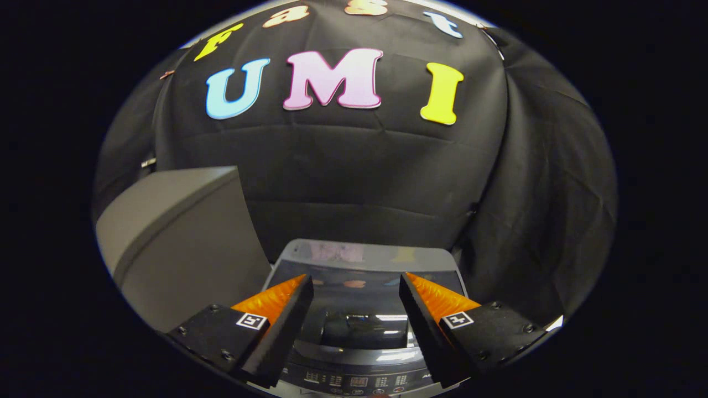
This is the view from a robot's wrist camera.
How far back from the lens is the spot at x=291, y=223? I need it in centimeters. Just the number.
80.5
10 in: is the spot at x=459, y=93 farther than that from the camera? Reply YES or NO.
YES
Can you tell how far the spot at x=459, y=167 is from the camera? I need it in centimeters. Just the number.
66.1
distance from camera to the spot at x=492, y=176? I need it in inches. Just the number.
26.1
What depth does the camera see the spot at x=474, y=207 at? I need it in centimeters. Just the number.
76.7
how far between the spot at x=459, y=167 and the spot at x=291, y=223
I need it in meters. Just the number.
0.800
